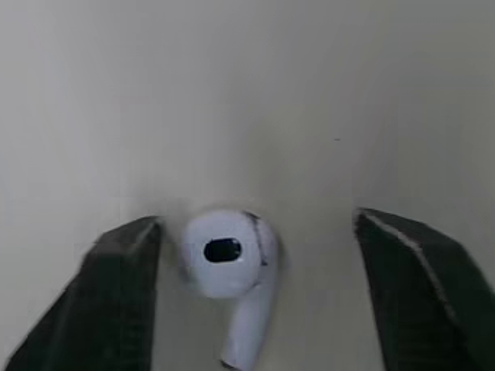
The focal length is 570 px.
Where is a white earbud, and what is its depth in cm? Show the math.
Position in the image: (230, 245)
Edges: (217, 210), (263, 340)
Span in the image = sqrt((263 - 217)^2 + (340 - 210)^2) = 138 px
Physical span: about 2.6 cm
Distance from the camera = focal length * physical span / span in the image = 570 * 2.6 / 138 = 10.7 cm
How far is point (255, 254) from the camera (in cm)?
9.9
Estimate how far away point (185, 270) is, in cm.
10.2
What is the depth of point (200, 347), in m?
0.105
